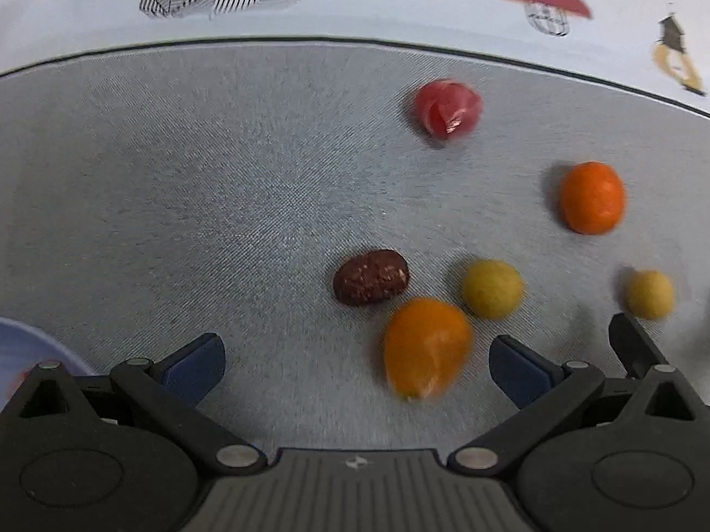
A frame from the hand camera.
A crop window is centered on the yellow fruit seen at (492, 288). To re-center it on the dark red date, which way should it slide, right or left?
Left.
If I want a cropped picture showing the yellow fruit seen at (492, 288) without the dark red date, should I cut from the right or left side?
Left.
